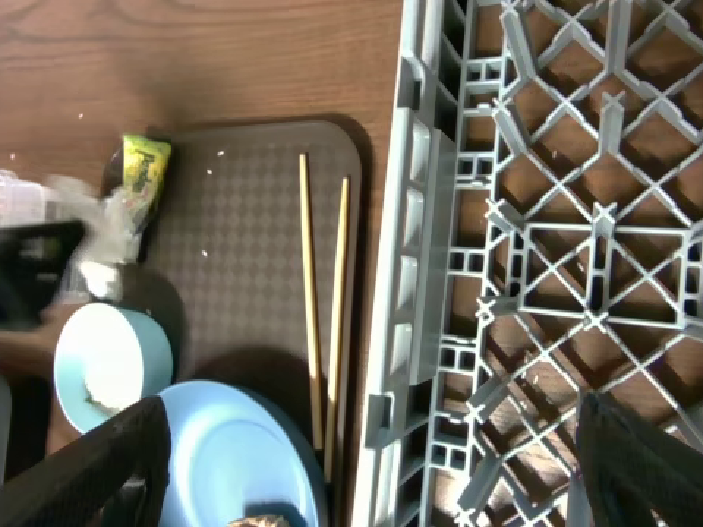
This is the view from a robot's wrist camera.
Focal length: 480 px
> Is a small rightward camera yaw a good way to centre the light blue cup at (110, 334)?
no
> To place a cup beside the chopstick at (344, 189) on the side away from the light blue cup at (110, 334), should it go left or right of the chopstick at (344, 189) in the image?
right
